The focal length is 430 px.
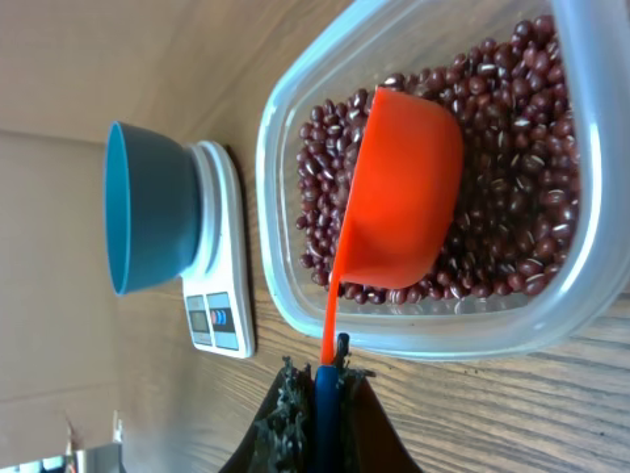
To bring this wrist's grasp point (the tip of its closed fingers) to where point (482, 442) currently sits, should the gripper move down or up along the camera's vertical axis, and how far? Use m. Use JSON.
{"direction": "down", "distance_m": 0.060}

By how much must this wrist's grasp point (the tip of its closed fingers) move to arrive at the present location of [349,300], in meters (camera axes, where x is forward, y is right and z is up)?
(0.097, 0.012, 0.006)

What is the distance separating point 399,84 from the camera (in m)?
0.17

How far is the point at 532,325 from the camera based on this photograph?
97 millimetres

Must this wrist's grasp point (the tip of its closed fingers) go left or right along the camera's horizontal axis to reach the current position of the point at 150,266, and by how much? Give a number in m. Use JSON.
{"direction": "left", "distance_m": 0.147}

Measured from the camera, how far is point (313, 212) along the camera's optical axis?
0.649 ft

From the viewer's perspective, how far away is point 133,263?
364 mm

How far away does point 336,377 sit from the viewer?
81mm

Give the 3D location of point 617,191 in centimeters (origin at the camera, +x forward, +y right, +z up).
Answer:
(7.9, 5.9, 0.9)

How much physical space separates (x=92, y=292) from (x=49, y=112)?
46.9 centimetres

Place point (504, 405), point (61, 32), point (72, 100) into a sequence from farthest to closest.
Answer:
point (72, 100) → point (61, 32) → point (504, 405)

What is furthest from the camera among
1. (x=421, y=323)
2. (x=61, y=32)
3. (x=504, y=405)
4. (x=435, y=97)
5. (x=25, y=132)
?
(x=25, y=132)

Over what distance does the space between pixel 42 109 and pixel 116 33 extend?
1.161 feet

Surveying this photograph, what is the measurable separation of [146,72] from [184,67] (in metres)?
0.19

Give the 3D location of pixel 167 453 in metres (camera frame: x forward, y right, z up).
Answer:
(0.681, -0.232, -0.343)

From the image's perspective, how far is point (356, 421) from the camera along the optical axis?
6.7 cm

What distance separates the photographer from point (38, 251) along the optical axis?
105.6cm

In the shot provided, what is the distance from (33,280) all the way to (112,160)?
763 mm

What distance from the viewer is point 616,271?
8.2 cm

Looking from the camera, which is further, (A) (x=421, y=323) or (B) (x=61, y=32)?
(B) (x=61, y=32)

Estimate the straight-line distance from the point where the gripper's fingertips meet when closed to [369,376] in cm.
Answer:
17.4

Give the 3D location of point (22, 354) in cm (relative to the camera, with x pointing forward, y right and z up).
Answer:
(104.2, -69.4, -28.0)

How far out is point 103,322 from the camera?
1.14m

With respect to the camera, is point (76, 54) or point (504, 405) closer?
point (504, 405)

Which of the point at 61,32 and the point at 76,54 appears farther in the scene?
the point at 76,54

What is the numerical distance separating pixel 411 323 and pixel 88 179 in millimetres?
1163

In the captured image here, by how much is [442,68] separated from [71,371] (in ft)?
3.97
